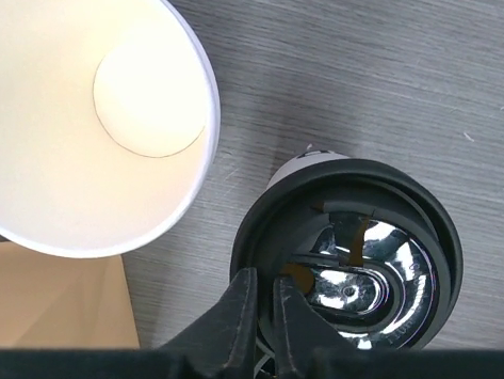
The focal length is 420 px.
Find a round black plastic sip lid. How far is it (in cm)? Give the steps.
Location: (367, 242)
Endpoints: (232, 256), (460, 251)
Size in the image = √((460 - 232)² + (256 - 251)²) = 228 px
Real size ≈ 8.2 cm
Distance = focal length × real size / size in the image = 420 × 8.2 / 228 = 15.1 cm
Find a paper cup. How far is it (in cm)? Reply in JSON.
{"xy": [39, 162], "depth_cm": 16.0}
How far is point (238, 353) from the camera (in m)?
0.08
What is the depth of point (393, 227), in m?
0.14
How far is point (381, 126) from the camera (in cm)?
24.7
